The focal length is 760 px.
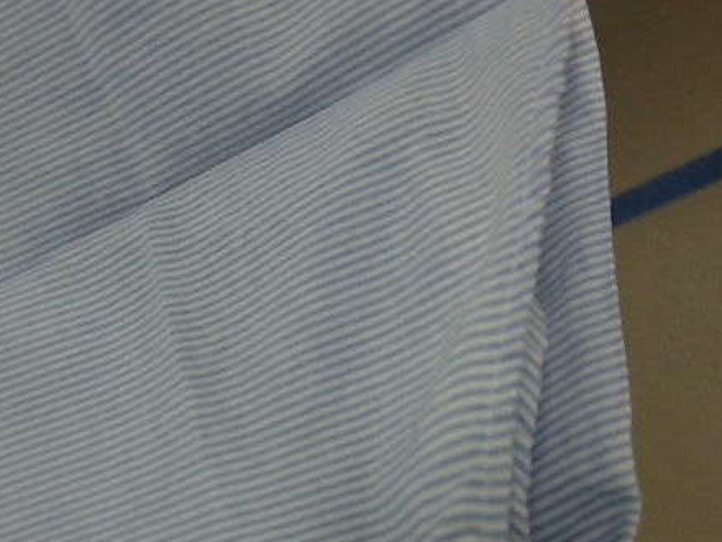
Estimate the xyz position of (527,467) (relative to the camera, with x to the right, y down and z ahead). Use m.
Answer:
(0.037, 0.044, 0.169)

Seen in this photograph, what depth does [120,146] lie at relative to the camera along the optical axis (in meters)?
0.224

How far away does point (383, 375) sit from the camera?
196mm

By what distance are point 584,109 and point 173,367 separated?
127 mm

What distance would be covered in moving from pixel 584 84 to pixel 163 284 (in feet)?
0.404

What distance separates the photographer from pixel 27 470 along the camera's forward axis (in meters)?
0.213

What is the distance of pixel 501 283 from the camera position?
179 mm

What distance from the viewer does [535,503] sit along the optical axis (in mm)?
173

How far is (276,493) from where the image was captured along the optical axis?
20.2 centimetres

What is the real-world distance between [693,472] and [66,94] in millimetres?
250

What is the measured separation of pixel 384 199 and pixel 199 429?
0.080 meters

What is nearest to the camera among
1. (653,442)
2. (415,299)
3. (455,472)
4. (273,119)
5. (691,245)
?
(455,472)

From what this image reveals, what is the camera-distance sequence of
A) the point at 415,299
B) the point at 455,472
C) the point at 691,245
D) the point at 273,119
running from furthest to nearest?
the point at 691,245 > the point at 273,119 > the point at 415,299 > the point at 455,472

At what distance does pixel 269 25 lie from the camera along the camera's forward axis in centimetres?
21.9

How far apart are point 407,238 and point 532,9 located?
6.9 cm

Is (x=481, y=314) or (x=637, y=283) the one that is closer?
(x=481, y=314)

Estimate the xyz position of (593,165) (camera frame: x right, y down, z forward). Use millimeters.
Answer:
(58, -27, 190)

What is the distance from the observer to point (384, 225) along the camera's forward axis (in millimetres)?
203

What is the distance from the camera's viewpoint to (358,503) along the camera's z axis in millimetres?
188

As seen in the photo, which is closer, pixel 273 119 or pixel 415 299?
pixel 415 299

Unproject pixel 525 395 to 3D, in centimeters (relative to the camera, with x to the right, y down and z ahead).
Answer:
(3.8, 2.8, 17.3)

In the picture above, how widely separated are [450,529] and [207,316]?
3.44 inches

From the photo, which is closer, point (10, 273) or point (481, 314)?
point (481, 314)
